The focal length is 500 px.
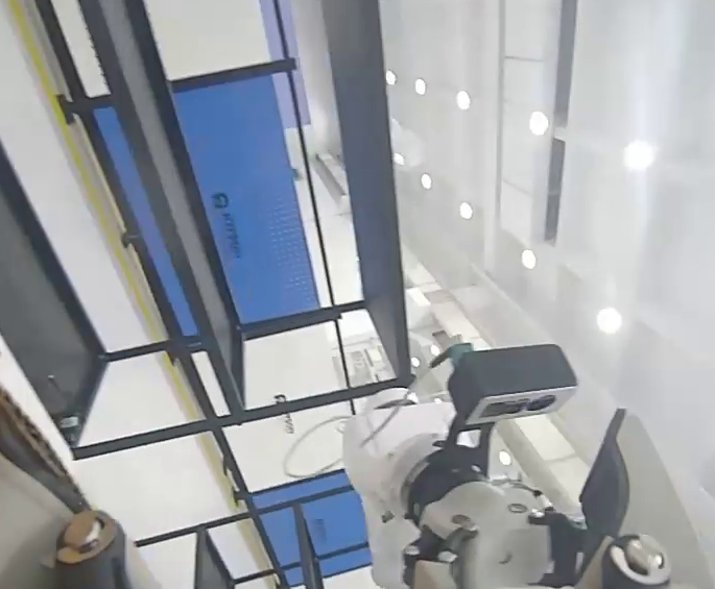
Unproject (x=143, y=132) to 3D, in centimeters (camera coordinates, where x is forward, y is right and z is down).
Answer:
(71.6, -28.5, -21.3)

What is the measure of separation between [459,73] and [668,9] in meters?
2.334

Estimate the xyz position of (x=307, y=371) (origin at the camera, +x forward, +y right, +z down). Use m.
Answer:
(3.674, -0.371, 0.565)

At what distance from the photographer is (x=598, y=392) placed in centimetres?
565.5

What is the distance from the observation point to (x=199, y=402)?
3.382m

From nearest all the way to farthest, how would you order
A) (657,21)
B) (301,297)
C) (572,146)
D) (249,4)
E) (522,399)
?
(522,399) < (249,4) < (301,297) < (657,21) < (572,146)

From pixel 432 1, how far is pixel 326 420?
5.182 metres

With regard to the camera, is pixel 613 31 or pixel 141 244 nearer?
pixel 141 244

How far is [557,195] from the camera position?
5673 mm

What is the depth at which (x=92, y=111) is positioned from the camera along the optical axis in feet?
8.525

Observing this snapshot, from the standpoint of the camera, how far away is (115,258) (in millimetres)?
2798

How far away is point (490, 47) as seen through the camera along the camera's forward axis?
5.830 meters

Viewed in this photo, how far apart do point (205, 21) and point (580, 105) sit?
409.1cm

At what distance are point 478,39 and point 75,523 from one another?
6.654 metres

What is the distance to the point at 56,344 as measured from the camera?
3.413 feet

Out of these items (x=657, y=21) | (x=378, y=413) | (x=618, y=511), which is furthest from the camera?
(x=657, y=21)

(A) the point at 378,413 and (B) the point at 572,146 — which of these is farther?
(B) the point at 572,146

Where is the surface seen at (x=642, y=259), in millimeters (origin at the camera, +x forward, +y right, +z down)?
(5057, 2863, -368)

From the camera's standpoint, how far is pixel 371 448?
1.275 feet

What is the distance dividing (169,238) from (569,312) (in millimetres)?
5788

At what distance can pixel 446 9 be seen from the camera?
622.8cm

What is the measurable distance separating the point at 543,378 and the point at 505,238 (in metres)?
6.421

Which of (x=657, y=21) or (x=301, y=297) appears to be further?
(x=657, y=21)
